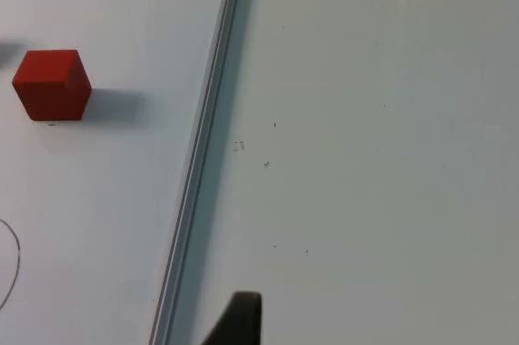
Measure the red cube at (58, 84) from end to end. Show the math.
Actual size ~ 7.3 cm
Endpoints: (14, 86), (89, 84)
Size in the image = sqrt((89 - 14)**2 + (86 - 84)**2) = 75 px
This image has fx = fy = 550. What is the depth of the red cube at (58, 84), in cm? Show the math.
Depth = focal length * actual size / size in the image = 550 * 7.3 / 75 = 53.5 cm
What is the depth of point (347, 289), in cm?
43.0
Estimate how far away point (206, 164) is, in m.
0.519
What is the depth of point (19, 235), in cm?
46.5
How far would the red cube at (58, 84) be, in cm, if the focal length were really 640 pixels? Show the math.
Depth = focal length * actual size / size in the image = 640 * 7.3 / 75 = 62.3 cm
